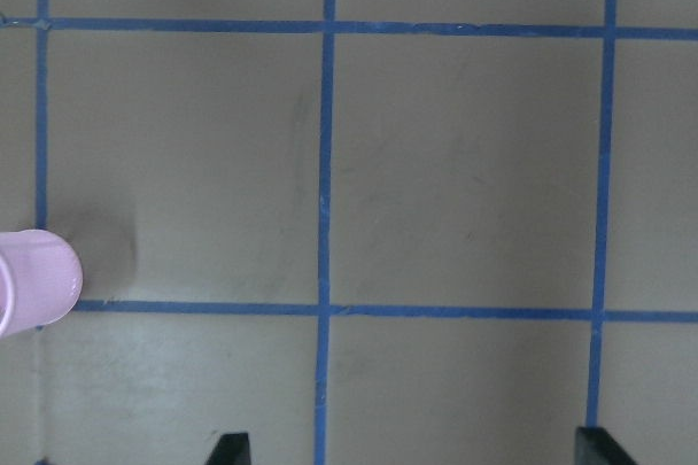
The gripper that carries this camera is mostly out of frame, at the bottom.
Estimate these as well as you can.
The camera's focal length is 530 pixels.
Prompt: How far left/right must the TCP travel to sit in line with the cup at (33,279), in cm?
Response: Just about 26.0 centimeters left.

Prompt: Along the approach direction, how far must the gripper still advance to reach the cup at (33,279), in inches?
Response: Around 9.2 inches forward.

